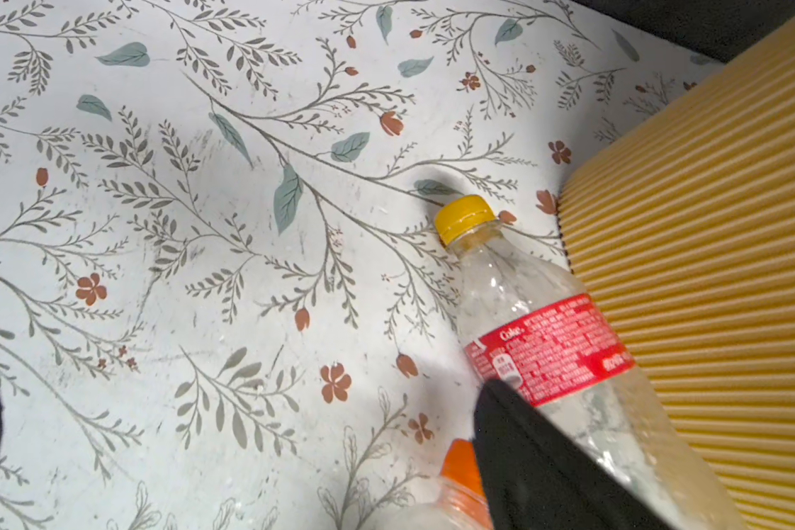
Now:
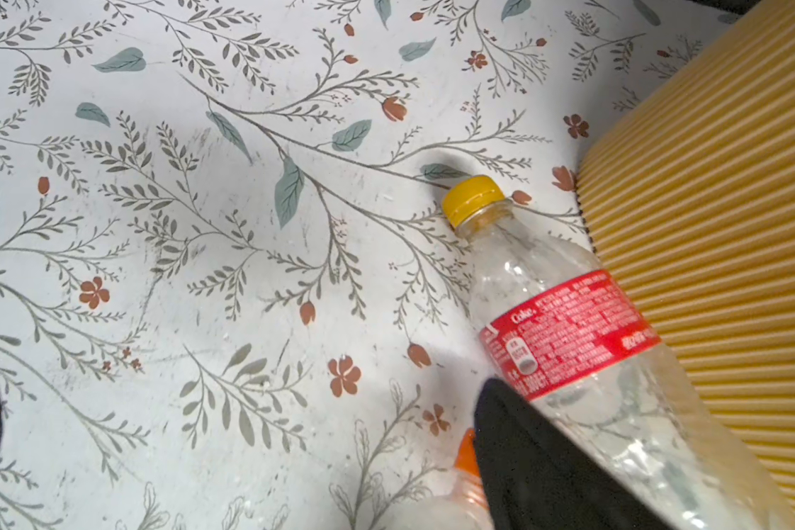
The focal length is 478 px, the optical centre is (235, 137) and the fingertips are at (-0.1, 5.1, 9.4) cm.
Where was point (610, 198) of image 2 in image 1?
[591, 224]
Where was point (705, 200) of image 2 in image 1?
[682, 233]
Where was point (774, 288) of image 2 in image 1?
[743, 320]
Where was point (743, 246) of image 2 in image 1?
[716, 279]
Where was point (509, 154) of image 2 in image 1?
[497, 175]
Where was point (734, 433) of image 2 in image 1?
[697, 452]
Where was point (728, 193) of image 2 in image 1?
[704, 229]
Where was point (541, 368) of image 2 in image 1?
[526, 384]
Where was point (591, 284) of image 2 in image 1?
[576, 307]
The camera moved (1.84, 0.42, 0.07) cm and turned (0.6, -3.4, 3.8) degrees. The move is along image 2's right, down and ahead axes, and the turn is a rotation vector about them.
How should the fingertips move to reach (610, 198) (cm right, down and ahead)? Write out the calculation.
Same point in image 1: (591, 224)
Lens distortion: small
Corrected for the turn = (591, 224) rotated by (-0.6, 3.4, -3.8) degrees = (643, 208)
Disparity in x = 643 - 610 = 33 px
Pixels from centre = 643 - 235 = 408 px
Depth = (focal length * move right - pixels from centre * move ahead) / disparity = (478 * 1.84 - 408 * 0.07) / 33 = (879.52 - 28.56) / 33 = 850.96 / 33 = 25.8 cm
Right of the camera ~ 20.3 cm
Down from the camera ~ 3.1 cm
From the fingertips = (right, down, depth) - fingertips = (20.3, 3.1, 25.8) - (-0.1, 5.1, 9.4) = (20.4, -2.0, 16.4) cm
Between the fingers? no
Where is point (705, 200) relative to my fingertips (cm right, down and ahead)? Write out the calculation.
Same point in image 1: (682, 233)
Lens distortion: small
Corrected for the turn = (682, 233) rotated by (-0.6, 3.4, -3.8) degrees = (745, 212)
Disparity in x = 745 - 705 = 40 px
Pixels from centre = 745 - 235 = 510 px
Depth = (focal length * move right - pixels from centre * move ahead) / disparity = (478 * 1.84 - 510 * 0.07) / 40 = (879.52 - 35.7) / 40 = 843.82 / 40 = 21.1 cm
Right of the camera ~ 20.8 cm
Down from the camera ~ 2.6 cm
From the fingertips = (right, down, depth) - fingertips = (20.8, 2.6, 21.1) - (-0.1, 5.1, 9.4) = (20.9, -2.5, 11.7) cm
Between the fingers? no
